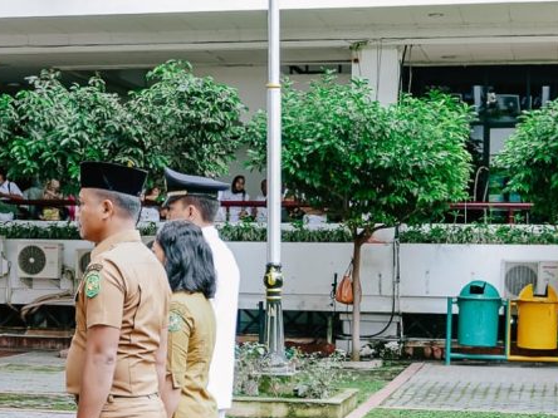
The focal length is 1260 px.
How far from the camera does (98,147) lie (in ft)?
58.7

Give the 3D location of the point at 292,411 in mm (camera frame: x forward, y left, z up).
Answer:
(12695, -134, -2038)

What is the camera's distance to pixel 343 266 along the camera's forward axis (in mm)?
20509

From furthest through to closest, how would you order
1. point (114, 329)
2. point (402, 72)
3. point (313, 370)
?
point (402, 72) → point (313, 370) → point (114, 329)

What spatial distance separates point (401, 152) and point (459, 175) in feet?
3.95

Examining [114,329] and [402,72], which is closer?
[114,329]

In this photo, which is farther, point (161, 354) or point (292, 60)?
point (292, 60)

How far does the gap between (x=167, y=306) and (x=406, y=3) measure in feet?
49.1

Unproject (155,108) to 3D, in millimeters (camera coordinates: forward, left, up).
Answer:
(17865, 1749, 1417)

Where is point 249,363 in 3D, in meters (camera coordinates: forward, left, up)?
(13.68, 0.32, -1.68)

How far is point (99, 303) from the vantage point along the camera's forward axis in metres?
4.73

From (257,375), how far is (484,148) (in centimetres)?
1153

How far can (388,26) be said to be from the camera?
21203 mm

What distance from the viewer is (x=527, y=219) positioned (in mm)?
21865

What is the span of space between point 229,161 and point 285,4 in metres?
2.70

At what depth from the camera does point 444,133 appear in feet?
59.1

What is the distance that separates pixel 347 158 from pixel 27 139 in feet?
15.8

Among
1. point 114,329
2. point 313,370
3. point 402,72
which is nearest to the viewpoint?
point 114,329

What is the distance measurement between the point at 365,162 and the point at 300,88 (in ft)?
25.5

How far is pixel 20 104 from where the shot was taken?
18.5 metres

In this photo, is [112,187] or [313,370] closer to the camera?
[112,187]

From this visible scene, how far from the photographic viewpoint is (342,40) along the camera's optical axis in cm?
2160

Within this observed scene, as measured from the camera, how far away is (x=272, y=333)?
44.4 feet
